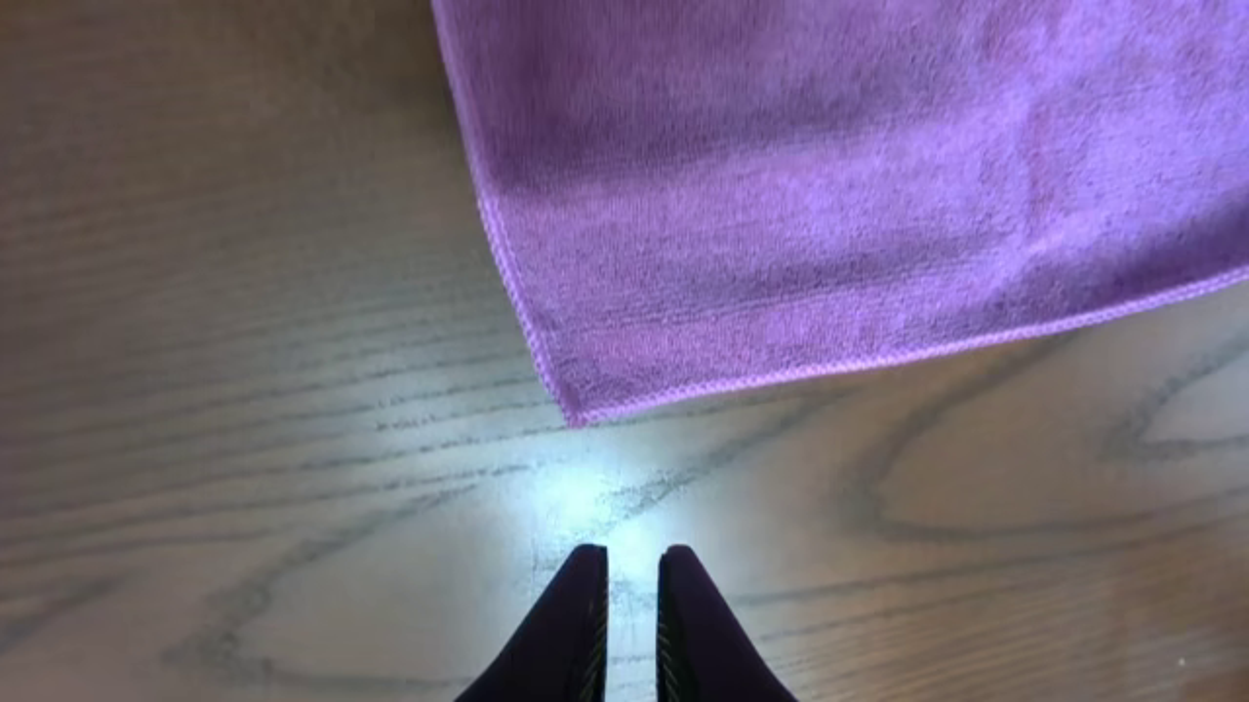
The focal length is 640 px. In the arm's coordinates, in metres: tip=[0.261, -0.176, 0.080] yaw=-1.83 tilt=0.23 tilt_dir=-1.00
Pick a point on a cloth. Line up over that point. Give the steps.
Cloth: at (812, 186)
Spot straight below the gripper: (579, 390)
Error right in the image ≈ 0.062 m
Error up in the image ≈ 0.055 m
Image right, in the arm's axes = (cos(yaw), sin(yaw)) = (cos(-1.83), sin(-1.83)) = (-0.256, -0.967)
Image up, in the arm's axes = (-sin(yaw), cos(yaw)) = (0.967, -0.256)
Move = error right × image right + error up × image up = 0.062 × (-0.256, -0.967) + 0.055 × (0.967, -0.256) = (0.037, -0.074) m
Target = tip + move = (0.261, -0.176) + (0.037, -0.074) = (0.298, -0.250) m
Length of the move = √(0.037² + (-0.074)²) = 0.083 m
Lined up to begin with (within 0.02 m)? 0.083 ≥ 0.02, so no
